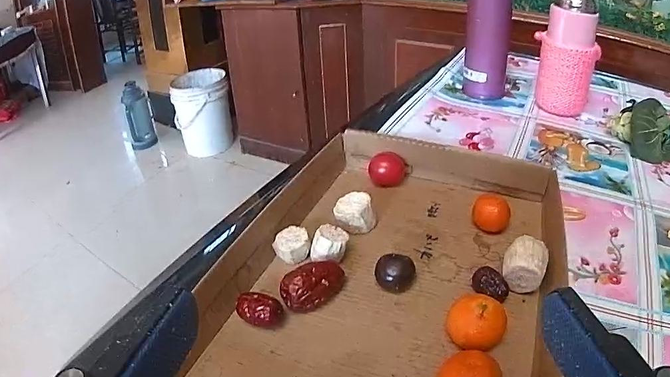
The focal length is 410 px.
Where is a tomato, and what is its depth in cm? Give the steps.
Position in the image: (387, 169)
Opposite edges: (367, 169), (408, 169)
Size in the image = 408 - 367 = 41 px
Actual size ≈ 3.7 cm
Distance from the camera = focal length × actual size / size in the image = 410 × 3.7 / 41 = 37.0 cm
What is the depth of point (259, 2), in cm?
147.4
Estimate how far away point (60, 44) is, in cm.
272.2
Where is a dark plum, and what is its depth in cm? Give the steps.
Position in the image: (394, 272)
Opposite edges: (373, 273), (415, 273)
Size in the image = 415 - 373 = 42 px
Actual size ≈ 2.8 cm
Distance from the camera = focal length × actual size / size in the image = 410 × 2.8 / 42 = 27.3 cm
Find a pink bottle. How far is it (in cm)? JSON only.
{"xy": [569, 54], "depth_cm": 46.7}
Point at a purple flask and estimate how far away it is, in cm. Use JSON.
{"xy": [487, 21], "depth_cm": 50.7}
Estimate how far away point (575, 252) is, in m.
0.299
